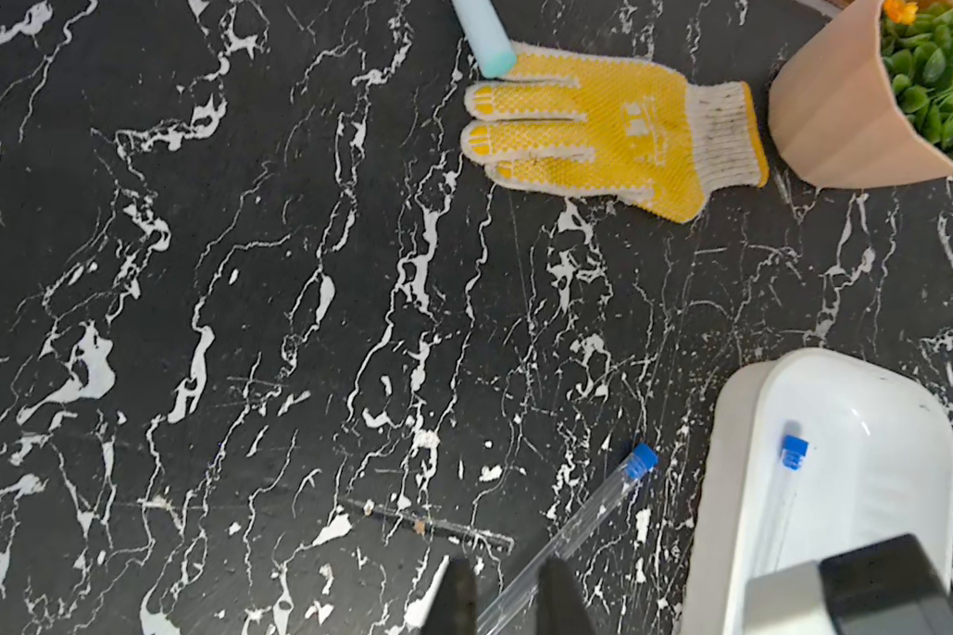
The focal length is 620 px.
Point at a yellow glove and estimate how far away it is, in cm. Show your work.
Location: (582, 125)
Opposite edges: (604, 194), (632, 59)
Size in pixels = sqrt((632 - 604)^2 + (194 - 59)^2) = 138 px
True size ≈ 10.3 cm
Depth = focal length * true size / size in pixels = 620 * 10.3 / 138 = 46.3 cm
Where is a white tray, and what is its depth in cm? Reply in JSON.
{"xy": [878, 468], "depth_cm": 46.2}
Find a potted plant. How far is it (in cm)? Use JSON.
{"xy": [866, 129], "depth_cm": 39.9}
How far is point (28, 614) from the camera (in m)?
0.320
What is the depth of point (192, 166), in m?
0.374
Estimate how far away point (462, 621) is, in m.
0.081
